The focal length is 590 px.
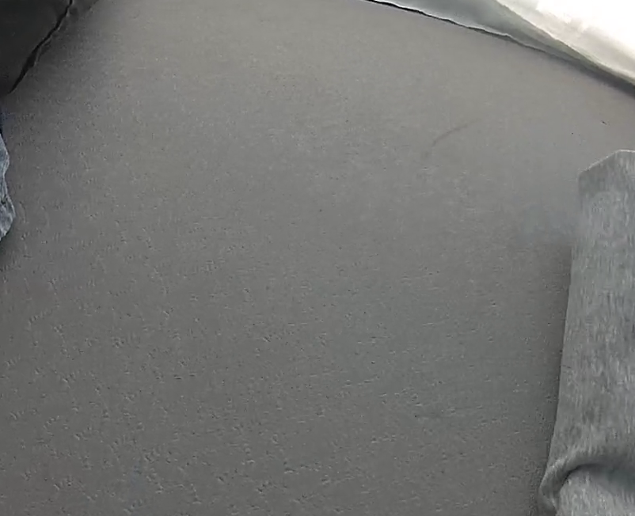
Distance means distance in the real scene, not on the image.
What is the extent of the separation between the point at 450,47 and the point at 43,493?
0.372 metres

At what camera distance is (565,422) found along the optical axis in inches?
7.86

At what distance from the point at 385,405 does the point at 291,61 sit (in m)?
0.232

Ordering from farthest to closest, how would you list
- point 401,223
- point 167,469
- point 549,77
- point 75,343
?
1. point 549,77
2. point 401,223
3. point 75,343
4. point 167,469

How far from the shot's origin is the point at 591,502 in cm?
17.9

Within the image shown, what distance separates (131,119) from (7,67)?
0.077 m

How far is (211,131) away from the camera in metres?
0.301

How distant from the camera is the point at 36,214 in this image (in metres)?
0.253

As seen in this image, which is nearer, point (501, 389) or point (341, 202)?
point (501, 389)

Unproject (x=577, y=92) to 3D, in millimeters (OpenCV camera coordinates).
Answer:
(184, -131, 398)

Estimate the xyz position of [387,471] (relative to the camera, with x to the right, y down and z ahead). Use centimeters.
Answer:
(2.4, 7.4, 19.6)

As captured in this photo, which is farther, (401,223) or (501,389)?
(401,223)

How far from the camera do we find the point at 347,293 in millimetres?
244

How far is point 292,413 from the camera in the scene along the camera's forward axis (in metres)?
0.206

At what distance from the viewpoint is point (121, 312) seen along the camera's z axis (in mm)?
225

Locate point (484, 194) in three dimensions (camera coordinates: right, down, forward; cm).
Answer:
(8.5, -3.5, 29.9)

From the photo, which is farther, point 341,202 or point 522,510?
point 341,202

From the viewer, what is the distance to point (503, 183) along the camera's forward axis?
1.010 feet

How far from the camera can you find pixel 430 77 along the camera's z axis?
368mm

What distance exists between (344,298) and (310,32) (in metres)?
0.222

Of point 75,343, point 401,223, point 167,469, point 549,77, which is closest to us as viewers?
point 167,469

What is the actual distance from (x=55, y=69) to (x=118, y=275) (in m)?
0.179

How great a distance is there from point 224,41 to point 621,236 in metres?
0.262
